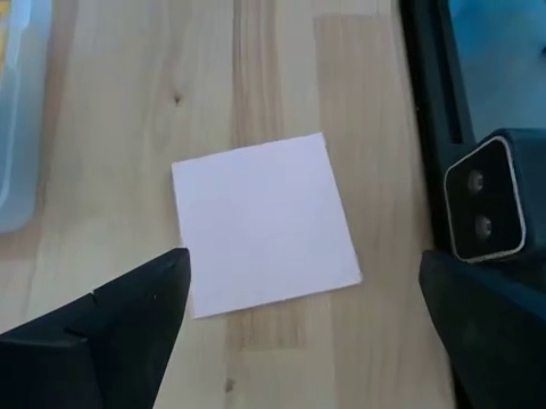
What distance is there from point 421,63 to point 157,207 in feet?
0.531

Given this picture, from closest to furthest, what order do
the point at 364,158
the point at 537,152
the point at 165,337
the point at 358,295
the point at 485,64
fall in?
the point at 165,337 < the point at 537,152 < the point at 358,295 < the point at 364,158 < the point at 485,64

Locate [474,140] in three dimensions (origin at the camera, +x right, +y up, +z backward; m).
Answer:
(0.102, 0.033, -0.187)

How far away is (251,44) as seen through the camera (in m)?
0.211

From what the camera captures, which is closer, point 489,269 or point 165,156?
point 489,269

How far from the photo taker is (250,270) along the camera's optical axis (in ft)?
0.550

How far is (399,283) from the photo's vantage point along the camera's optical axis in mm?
170

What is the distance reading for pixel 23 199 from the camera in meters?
0.166

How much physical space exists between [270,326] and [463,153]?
126 mm

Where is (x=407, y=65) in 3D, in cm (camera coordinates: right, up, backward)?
(7.6, 7.9, -20.8)

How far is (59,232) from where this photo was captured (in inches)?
7.07

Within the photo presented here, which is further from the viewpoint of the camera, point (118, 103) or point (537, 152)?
point (118, 103)

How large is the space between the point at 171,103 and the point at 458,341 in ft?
0.572

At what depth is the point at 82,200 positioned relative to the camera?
0.184 metres

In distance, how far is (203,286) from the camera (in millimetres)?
166

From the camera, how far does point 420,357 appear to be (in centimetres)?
16.1

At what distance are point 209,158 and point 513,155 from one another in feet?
0.421
